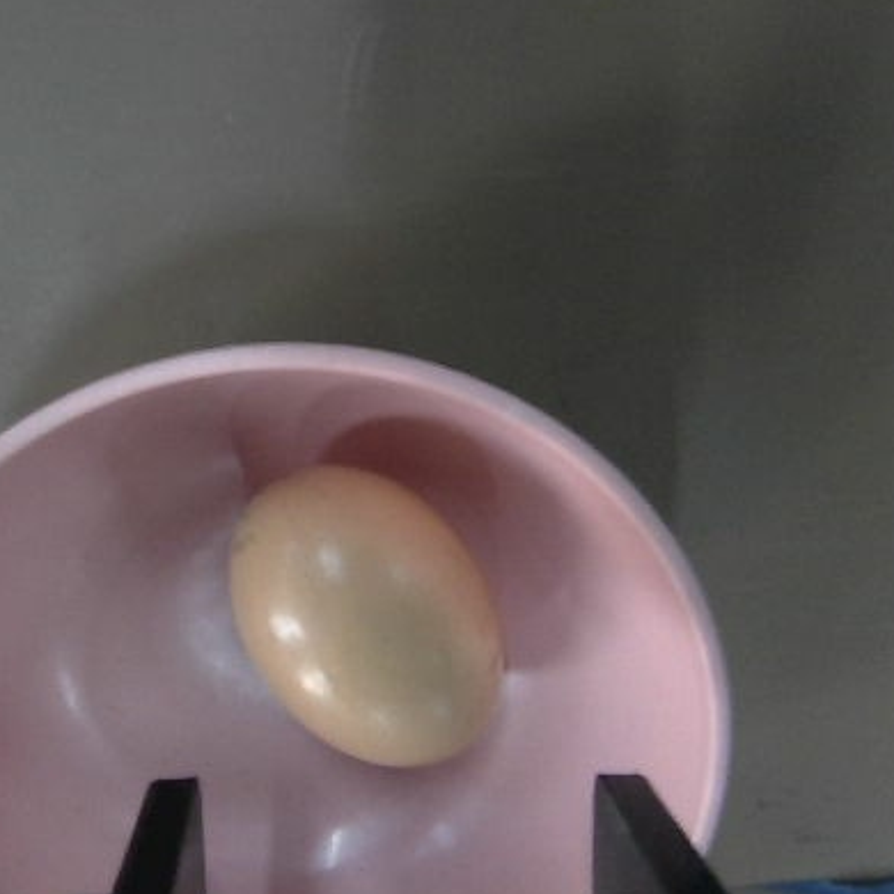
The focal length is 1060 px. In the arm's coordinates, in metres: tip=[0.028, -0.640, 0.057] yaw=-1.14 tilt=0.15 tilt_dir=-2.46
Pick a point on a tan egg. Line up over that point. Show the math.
Tan egg: pixel (363, 608)
Where the gripper would land: (379, 754)
Offset right in the picture ≈ -0.002 m
Offset up in the picture ≈ 0.027 m
Picture right, in the arm's axes = (cos(yaw), sin(yaw)) = (cos(-1.14), sin(-1.14)) = (0.418, -0.909)
Picture up, in the arm's axes = (-sin(yaw), cos(yaw)) = (0.909, 0.418)
Move = offset right × picture right + offset up × picture up = -0.002 × (0.418, -0.909) + 0.027 × (0.909, 0.418) = (0.024, 0.013) m
Goal = tip + move = (0.028, -0.640) + (0.024, 0.013) = (0.052, -0.627) m
Distance to move = √(0.024² + 0.013²) = 0.027 m
Already lined up (within 0.02 m)? 0.027 ≥ 0.02, so no
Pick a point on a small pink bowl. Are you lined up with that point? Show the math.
Small pink bowl: pixel (42, 665)
Where the gripper would land: (379, 754)
Offset right in the picture ≈ -0.060 m
Offset up in the picture ≈ 0.011 m
Picture right, in the arm's axes = (cos(yaw), sin(yaw)) = (cos(-1.14), sin(-1.14)) = (0.418, -0.909)
Picture up, in the arm's axes = (-sin(yaw), cos(yaw)) = (0.909, 0.418)
Move = offset right × picture right + offset up × picture up = -0.060 × (0.418, -0.909) + 0.011 × (0.909, 0.418) = (-0.015, 0.059) m
Goal = tip + move = (0.028, -0.640) + (-0.015, 0.059) = (0.013, -0.581) m
Distance to move = √((-0.015)² + 0.059²) = 0.061 m
Lined up (within 0.02 m)? 0.061 ≥ 0.02, so no
